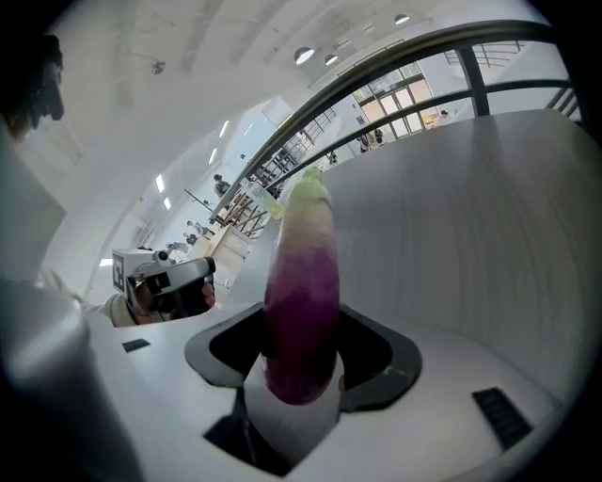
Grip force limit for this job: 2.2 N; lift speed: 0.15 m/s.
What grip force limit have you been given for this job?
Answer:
My grip force limit for this job is 2.2 N.
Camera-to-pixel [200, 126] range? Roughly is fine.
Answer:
2.14 metres or so.
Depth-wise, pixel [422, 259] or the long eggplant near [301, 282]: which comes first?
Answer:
The long eggplant near [301, 282].
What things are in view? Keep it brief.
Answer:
Purple and pale green vegetable, gripper jaws, grey surface, dark railing, ceiling lights, people, a handheld device.
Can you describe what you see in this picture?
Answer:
A purple vegetable with a pale green top is between the dark jaws of my gripper, next to a grey surface with a railing behind it, in a bright indoor space with people in the background.
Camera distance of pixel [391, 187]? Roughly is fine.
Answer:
I'd say 0.27 metres.
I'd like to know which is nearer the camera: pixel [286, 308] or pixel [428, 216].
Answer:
The nearer one is pixel [286, 308].
